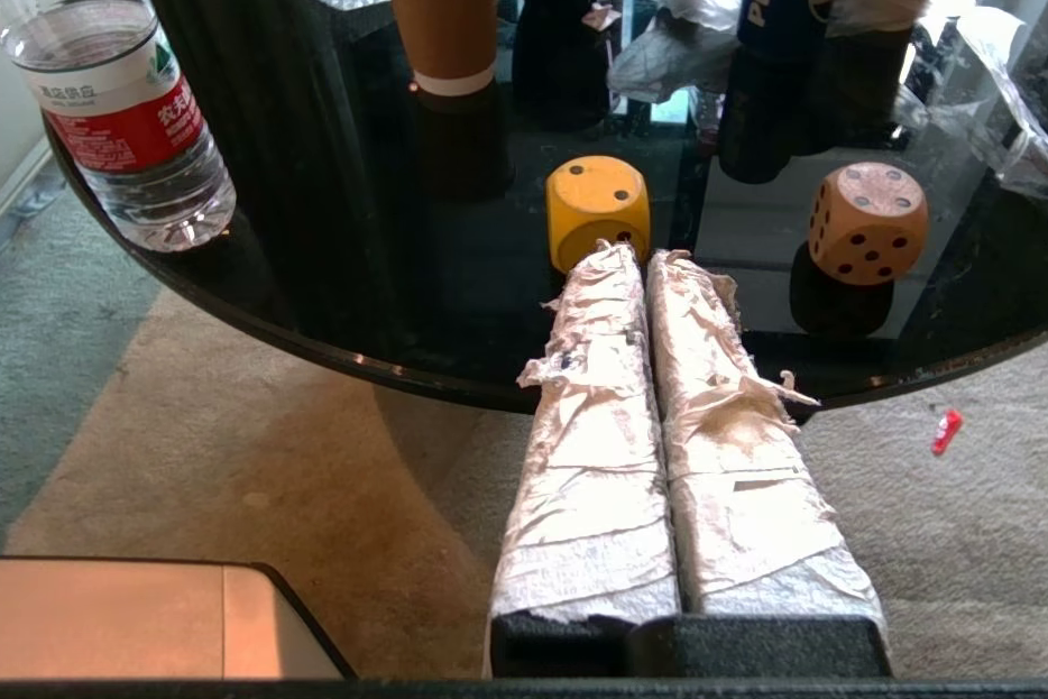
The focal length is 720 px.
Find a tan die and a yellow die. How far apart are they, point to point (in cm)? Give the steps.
Tan die: pixel (866, 222), depth ≈ 36.4 cm
Yellow die: pixel (597, 208), depth ≈ 36.0 cm
Gap across the image ≈ 13.7 cm
Depth gap = 36.4 - 36.0 = 0.4 cm
Total distance = √(gap across the image² + depth gap²) = √(13.7² + 0.4²) = 13.7 cm
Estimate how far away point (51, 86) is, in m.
0.325
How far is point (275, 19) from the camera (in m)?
0.568
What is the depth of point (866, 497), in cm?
77.0
